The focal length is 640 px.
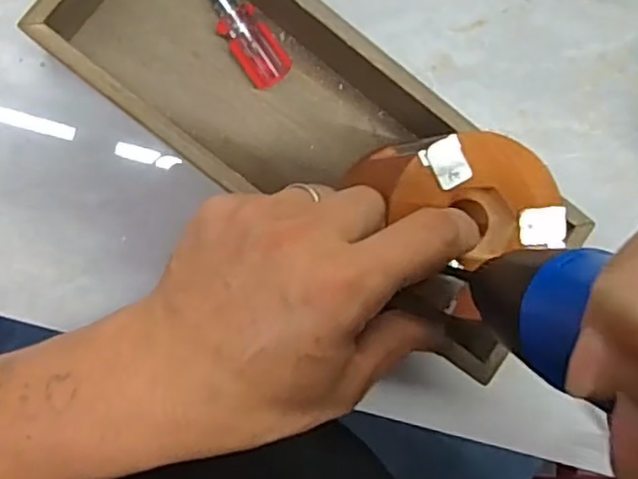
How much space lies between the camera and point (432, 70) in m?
0.380

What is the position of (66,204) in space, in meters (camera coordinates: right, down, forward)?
(-0.139, -0.021, 0.346)

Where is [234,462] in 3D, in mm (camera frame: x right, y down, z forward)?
(-38, 93, 295)

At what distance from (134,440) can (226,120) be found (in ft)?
0.598

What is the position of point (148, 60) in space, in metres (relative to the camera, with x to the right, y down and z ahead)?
(-0.095, -0.101, 0.341)

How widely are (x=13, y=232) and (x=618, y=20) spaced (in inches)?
15.25

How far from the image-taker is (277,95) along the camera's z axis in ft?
1.171

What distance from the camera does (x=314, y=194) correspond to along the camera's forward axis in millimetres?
267

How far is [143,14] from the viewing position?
0.337m

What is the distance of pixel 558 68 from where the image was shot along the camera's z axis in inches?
15.63

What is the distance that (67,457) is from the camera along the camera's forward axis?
0.744 ft

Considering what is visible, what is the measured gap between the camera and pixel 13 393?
0.777ft

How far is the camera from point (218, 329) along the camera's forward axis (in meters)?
0.231

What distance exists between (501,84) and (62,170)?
26.3cm

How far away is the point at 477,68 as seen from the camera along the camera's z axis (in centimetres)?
38.5

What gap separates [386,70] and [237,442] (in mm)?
180

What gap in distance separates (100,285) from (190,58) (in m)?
0.134

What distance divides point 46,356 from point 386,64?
0.648 feet
